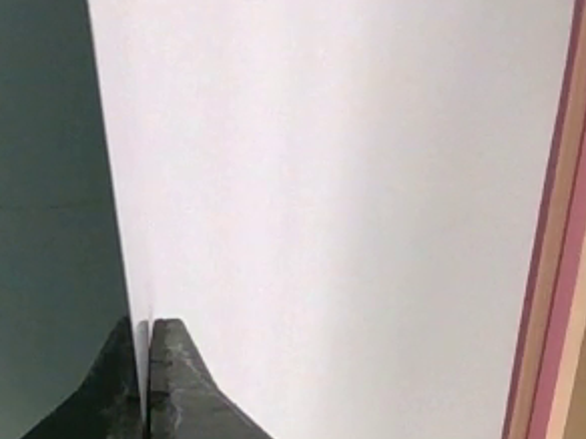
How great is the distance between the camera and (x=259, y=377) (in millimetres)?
262

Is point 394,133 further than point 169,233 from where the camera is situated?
Yes

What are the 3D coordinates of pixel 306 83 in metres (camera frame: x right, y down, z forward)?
(0.002, -0.037, 0.242)

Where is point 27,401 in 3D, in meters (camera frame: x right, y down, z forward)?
(-0.068, 0.047, 0.213)

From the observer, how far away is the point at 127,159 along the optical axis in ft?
0.674

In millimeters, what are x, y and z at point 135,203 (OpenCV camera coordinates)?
(-39, -4, 210)

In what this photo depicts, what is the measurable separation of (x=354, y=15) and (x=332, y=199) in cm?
5.4

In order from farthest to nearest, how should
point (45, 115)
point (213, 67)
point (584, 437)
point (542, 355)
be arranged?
point (584, 437) → point (542, 355) → point (213, 67) → point (45, 115)

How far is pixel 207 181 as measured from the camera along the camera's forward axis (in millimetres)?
225

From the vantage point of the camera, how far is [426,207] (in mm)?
300

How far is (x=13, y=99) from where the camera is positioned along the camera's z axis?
0.621 feet

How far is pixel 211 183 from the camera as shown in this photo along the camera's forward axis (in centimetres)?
22.6

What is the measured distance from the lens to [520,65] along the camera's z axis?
31.9 cm

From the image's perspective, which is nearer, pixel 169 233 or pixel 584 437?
pixel 169 233

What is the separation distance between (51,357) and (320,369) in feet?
0.320

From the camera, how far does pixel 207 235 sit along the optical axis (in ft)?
0.755

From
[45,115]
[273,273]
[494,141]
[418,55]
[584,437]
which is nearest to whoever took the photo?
[45,115]

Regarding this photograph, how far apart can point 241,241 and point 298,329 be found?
4.3 centimetres

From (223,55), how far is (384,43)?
63mm

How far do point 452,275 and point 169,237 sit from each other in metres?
0.135

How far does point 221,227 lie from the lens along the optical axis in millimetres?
233

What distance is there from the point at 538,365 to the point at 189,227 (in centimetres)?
21.0

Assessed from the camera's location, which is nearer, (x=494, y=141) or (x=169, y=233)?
(x=169, y=233)
